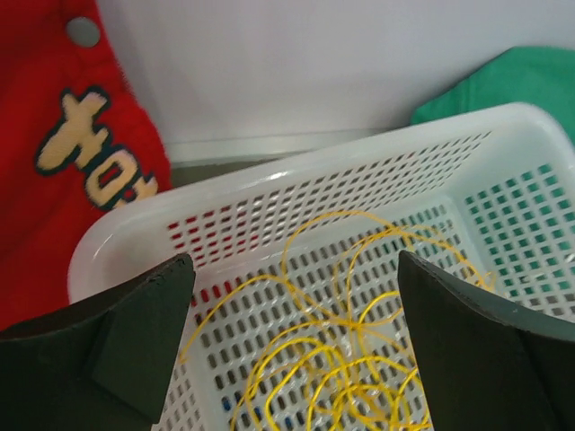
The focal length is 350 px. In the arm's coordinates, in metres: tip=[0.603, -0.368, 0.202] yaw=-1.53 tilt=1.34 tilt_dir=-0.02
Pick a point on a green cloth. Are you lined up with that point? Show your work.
Green cloth: pixel (535, 75)
Spot straight below the gripper: (251, 319)
Error right in the picture ≈ 0.250 m
Error up in the picture ≈ 0.223 m
Picture right, in the arm's axes = (cos(yaw), sin(yaw)) = (cos(-1.53), sin(-1.53)) = (0.041, -0.999)
Picture up, in the arm's axes = (-sin(yaw), cos(yaw)) = (0.999, 0.041)
Move = error right * picture right + error up * picture up = 0.250 * (0.041, -0.999) + 0.223 * (0.999, 0.041) = (0.233, -0.241) m
Goal = tip + move = (0.603, -0.368) + (0.233, -0.241) = (0.836, -0.609) m
Length of the move = sqrt(0.233^2 + (-0.241)^2) = 0.335 m
Lined up (within 0.02 m)? 0.335 >= 0.02, so no
